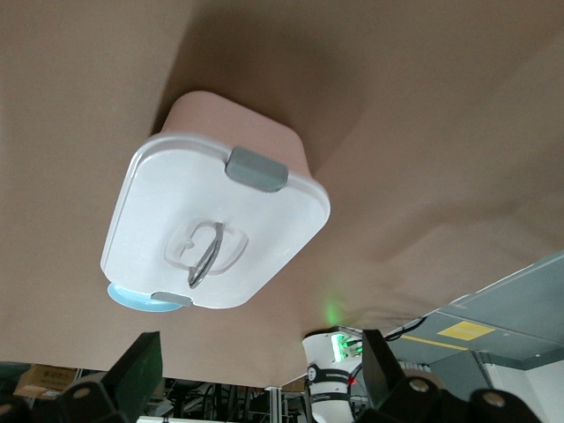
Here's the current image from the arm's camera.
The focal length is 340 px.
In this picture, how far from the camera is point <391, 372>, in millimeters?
114
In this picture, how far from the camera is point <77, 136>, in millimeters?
493
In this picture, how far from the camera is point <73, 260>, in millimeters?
732
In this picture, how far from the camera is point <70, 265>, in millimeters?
750
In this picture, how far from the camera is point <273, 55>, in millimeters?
418
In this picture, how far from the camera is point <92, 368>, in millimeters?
1286
